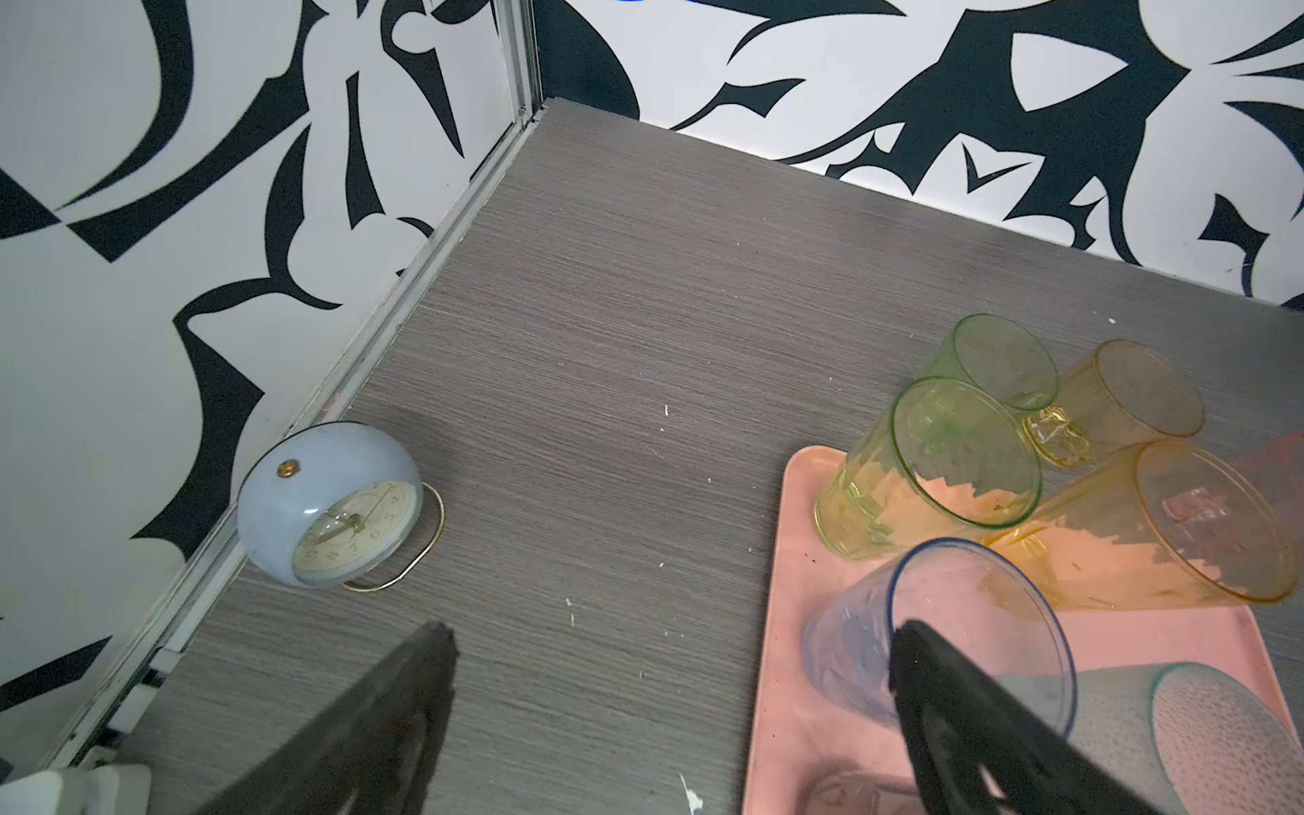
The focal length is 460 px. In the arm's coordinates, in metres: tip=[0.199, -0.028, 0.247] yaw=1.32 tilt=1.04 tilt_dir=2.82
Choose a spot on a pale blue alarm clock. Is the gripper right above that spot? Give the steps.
Pale blue alarm clock: pixel (339, 509)
Going straight down, the gripper lands at: (616, 688)
Gap right in the picture ≈ -0.163 m
Gap up in the picture ≈ 0.079 m
Picture right, in the arm's axes = (cos(yaw), sin(yaw)) = (cos(1.32), sin(1.32)) = (0.248, 0.969)
Picture up, in the arm's axes = (-sin(yaw), cos(yaw)) = (-0.969, 0.248)
Move = gap right × picture right + gap up × picture up = -0.163 × (0.248, 0.969) + 0.079 × (-0.969, 0.248) = (-0.117, -0.138) m
New position = tip + move = (0.199, -0.028) + (-0.117, -0.138) = (0.082, -0.166) m
Length of the move = √((-0.117)² + (-0.138)²) = 0.181 m
Lined up (within 0.02 m)? 0.181 ≥ 0.02, so no
